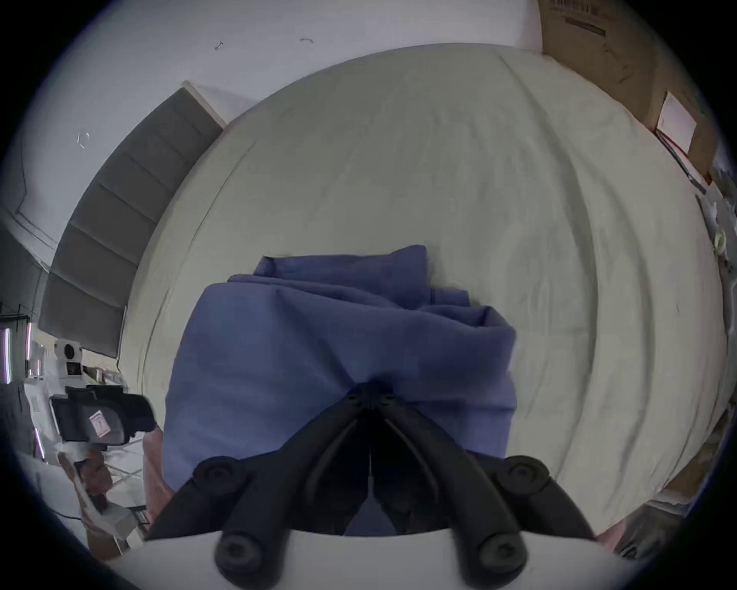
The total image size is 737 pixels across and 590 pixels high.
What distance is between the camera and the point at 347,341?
11.6 centimetres

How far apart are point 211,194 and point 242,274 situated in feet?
0.889

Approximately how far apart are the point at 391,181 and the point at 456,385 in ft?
0.514

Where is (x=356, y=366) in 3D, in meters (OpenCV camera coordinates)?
(-0.007, 0.038, 0.114)

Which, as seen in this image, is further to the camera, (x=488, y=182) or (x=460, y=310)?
(x=488, y=182)

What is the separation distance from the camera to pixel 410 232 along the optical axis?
0.143 metres

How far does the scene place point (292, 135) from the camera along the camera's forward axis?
0.899ft

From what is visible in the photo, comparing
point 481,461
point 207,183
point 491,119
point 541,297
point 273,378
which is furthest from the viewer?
point 207,183

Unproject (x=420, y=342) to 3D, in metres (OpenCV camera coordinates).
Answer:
(0.025, 0.023, 0.104)

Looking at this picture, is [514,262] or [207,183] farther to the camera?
[207,183]

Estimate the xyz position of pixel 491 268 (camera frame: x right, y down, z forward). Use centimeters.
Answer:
(7.4, -1.6, 11.8)

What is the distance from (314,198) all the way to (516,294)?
0.183 metres

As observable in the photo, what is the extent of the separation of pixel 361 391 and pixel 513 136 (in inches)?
9.92

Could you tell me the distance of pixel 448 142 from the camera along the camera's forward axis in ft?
0.536

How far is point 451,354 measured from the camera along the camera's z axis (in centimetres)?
9.8

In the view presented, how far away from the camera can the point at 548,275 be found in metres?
0.104

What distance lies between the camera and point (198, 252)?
24.2cm

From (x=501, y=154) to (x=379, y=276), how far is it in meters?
0.156

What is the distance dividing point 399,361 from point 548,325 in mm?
89

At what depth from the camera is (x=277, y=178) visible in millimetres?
230

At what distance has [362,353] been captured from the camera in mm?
113

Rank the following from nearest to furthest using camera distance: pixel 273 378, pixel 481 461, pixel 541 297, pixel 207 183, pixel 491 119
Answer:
pixel 481 461 < pixel 541 297 < pixel 273 378 < pixel 491 119 < pixel 207 183

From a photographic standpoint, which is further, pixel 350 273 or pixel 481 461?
pixel 350 273
